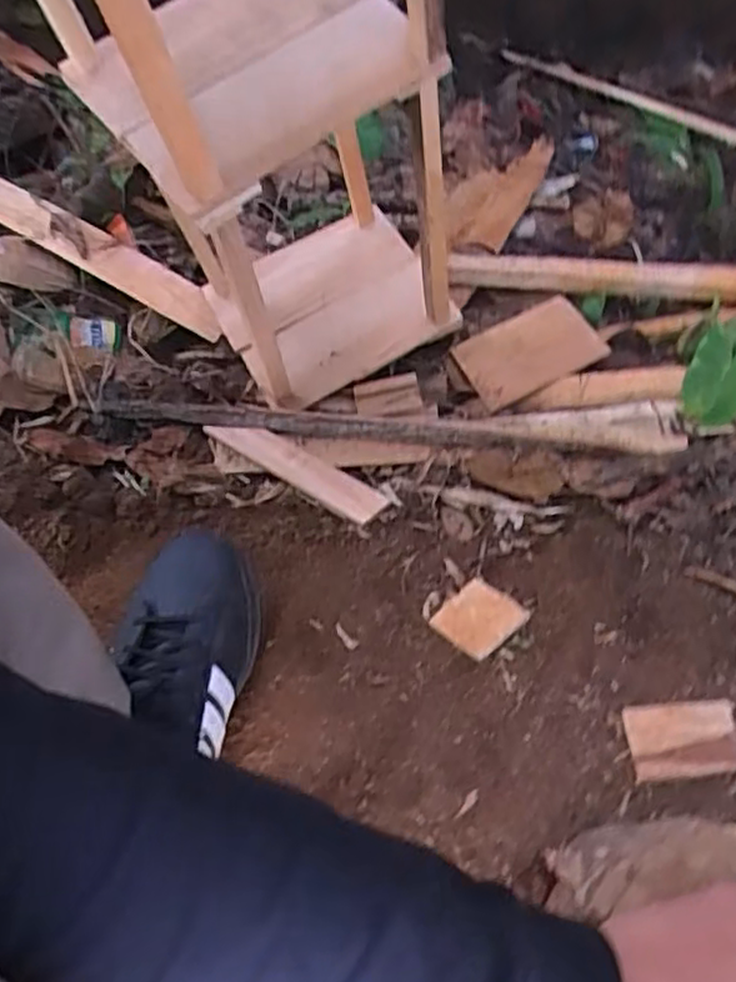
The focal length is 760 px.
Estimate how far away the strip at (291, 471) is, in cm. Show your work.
Opposite edges: (205, 427), (369, 522)
Actual span ≈ 19.5 cm
Span in pixels = √((369 − 205)² + (522 − 427)²) = 190 px
Distance = focal length × actual span ÷ span in pixels = 760 × 19.5 ÷ 190 = 78.0 cm
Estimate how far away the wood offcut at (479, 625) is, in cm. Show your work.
Opposite edges: (448, 598), (504, 643)
Actual span ≈ 5.7 cm
Span in pixels = √((504 − 448)² + (643 − 598)²) = 72 px
Distance = focal length × actual span ÷ span in pixels = 760 × 5.7 ÷ 72 = 60.2 cm
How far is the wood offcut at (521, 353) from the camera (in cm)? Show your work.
Opposite edges: (467, 381), (588, 322)
Actual span ≈ 15.1 cm
Span in pixels = √((588 − 467)² + (381 − 322)²) = 135 px
Distance = focal length × actual span ÷ span in pixels = 760 × 15.1 ÷ 135 = 85.0 cm
